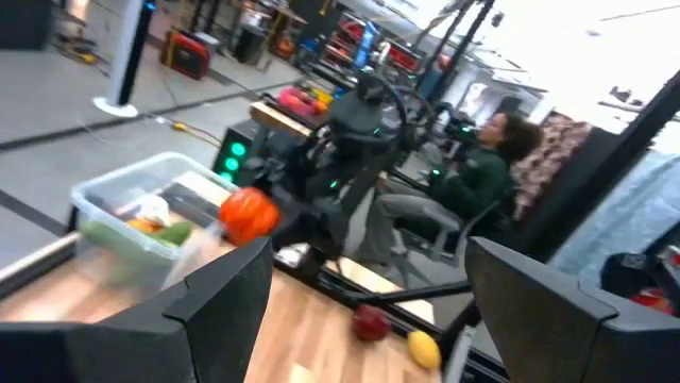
How far must I translate sideways so my jaws align with the ribbed orange plastic tomato? Reply in plain English.
130 mm left or so.

How far must you still advance to be level with the ribbed orange plastic tomato? Reply in plain English.
307 mm forward.

